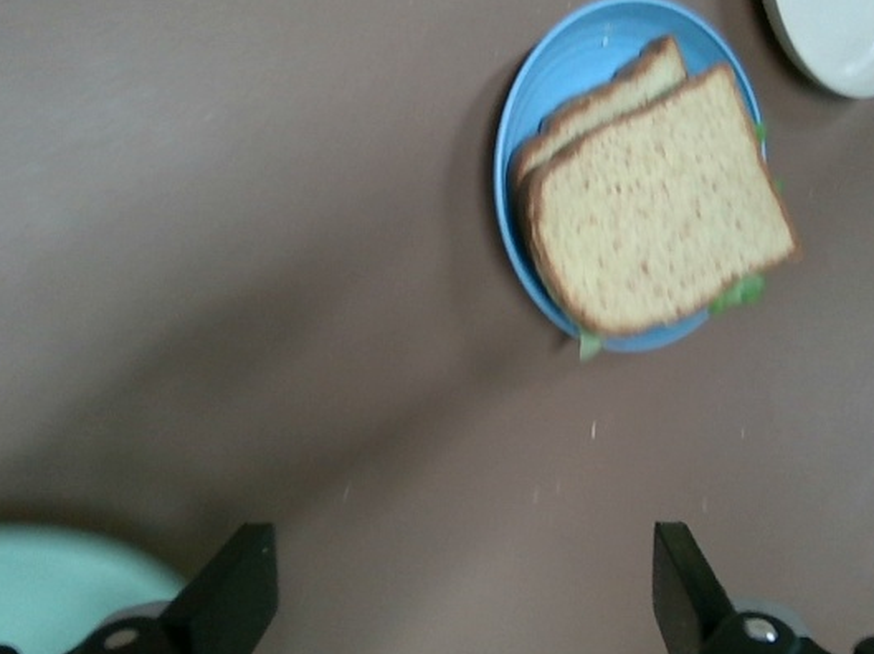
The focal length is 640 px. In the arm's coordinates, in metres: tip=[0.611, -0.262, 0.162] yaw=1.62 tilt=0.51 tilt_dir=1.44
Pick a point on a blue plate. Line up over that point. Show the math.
Blue plate: pixel (603, 35)
Where the gripper would land: (314, 370)
Gap right in the image ≈ 0.178 m
Gap up in the image ≈ 0.172 m
Image right, in the arm's axes = (cos(yaw), sin(yaw)) = (cos(1.62), sin(1.62)) = (-0.049, 0.999)
Image up, in the arm's axes = (-sin(yaw), cos(yaw)) = (-0.999, -0.049)
Move = gap right × image right + gap up × image up = 0.178 × (-0.049, 0.999) + 0.172 × (-0.999, -0.049) = (-0.181, 0.169) m
Goal = tip + move = (0.611, -0.262) + (-0.181, 0.169) = (0.430, -0.093) m
Length of the move = √((-0.181)² + 0.169²) = 0.248 m
Lined up already (within 0.02 m)? 0.248 ≥ 0.02, so no
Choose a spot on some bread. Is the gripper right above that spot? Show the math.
Bread: pixel (658, 208)
Where the gripper would land: (314, 370)
Gap right in the image ≈ 0.180 m
Gap up in the image ≈ 0.073 m
Image right, in the arm's axes = (cos(yaw), sin(yaw)) = (cos(1.62), sin(1.62)) = (-0.049, 0.999)
Image up, in the arm's axes = (-sin(yaw), cos(yaw)) = (-0.999, -0.049)
Move = gap right × image right + gap up × image up = 0.180 × (-0.049, 0.999) + 0.073 × (-0.999, -0.049) = (-0.082, 0.176) m
Goal = tip + move = (0.611, -0.262) + (-0.082, 0.176) = (0.529, -0.086) m
Length of the move = √((-0.082)² + 0.176²) = 0.194 m
Lined up (within 0.02 m)? 0.194 ≥ 0.02, so no
